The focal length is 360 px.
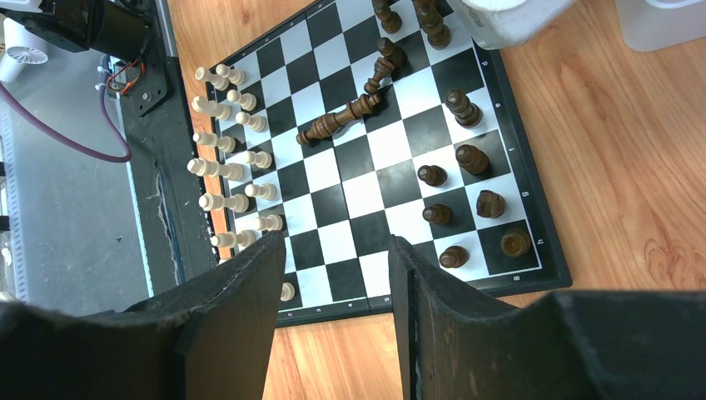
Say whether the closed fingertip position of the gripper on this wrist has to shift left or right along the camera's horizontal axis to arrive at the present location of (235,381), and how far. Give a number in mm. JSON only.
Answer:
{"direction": "left", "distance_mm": 22}

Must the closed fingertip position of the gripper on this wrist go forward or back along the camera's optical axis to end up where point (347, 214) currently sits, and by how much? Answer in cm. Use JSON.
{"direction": "forward", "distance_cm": 14.7}

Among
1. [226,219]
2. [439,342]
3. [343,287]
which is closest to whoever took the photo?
[439,342]

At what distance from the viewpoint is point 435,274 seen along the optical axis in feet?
0.315

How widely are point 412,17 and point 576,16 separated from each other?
11.2 centimetres

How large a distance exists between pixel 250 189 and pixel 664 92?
0.986 ft

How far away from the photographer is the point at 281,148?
334 millimetres

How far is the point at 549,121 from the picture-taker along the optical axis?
0.242 m

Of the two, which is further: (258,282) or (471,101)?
(471,101)

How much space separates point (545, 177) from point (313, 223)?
0.599ft

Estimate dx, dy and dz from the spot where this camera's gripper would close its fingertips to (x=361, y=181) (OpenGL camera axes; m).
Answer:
(0.016, 0.032, -0.142)

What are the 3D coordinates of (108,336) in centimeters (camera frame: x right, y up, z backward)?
(-3.0, -1.7, -4.4)

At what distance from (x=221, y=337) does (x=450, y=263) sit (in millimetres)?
197

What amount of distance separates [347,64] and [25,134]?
681 millimetres

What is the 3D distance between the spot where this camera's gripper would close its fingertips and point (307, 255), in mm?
170

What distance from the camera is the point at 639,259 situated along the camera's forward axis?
21.5cm

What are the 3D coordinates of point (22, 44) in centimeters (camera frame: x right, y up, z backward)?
(-52.7, 24.7, -57.2)

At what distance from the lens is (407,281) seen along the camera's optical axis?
95 millimetres

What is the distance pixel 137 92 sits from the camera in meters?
0.473

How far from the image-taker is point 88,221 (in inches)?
20.58

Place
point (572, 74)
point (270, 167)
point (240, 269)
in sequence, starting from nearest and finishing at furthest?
point (240, 269), point (572, 74), point (270, 167)

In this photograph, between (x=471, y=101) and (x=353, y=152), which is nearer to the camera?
(x=471, y=101)

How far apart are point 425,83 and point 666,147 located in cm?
15.5

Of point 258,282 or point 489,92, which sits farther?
point 489,92

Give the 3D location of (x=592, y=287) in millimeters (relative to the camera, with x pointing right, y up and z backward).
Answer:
(155, -57, -226)

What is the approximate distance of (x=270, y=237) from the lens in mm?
134

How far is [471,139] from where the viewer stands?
251mm
